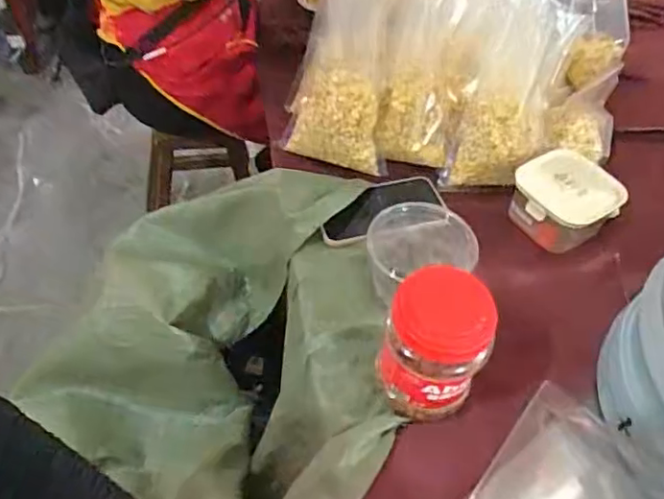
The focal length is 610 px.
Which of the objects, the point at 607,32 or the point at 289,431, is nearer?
the point at 289,431

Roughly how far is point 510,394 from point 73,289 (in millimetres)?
1074

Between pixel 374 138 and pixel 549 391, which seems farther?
pixel 374 138

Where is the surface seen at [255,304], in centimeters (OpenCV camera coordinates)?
(-10.2, 7.4, 81.2)

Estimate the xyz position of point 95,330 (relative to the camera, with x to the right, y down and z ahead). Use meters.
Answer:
(-0.275, 0.094, 0.708)

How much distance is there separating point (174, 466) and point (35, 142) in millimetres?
1167

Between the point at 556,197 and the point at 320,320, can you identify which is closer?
the point at 320,320

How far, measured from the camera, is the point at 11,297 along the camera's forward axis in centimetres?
131.7

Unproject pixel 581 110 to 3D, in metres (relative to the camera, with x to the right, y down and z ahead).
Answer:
(0.334, -0.186, 0.817)

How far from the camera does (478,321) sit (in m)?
0.507

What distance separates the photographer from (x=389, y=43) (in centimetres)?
87.5

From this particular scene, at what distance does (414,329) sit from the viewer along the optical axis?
1.657 ft

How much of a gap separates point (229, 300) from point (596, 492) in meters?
0.461

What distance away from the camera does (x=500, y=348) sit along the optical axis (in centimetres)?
66.0

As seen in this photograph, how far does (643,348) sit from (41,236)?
4.286 ft

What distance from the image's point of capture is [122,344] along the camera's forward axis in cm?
70.3

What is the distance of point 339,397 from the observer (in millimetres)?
591

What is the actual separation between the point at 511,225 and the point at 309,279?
26.0cm

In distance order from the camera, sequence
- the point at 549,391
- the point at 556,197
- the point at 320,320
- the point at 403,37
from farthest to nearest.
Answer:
the point at 403,37
the point at 556,197
the point at 320,320
the point at 549,391

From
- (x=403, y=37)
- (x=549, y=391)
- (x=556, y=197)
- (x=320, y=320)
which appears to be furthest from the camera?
(x=403, y=37)

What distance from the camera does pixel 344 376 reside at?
60.4cm

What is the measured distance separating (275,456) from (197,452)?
135mm

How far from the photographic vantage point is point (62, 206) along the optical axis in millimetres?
1492
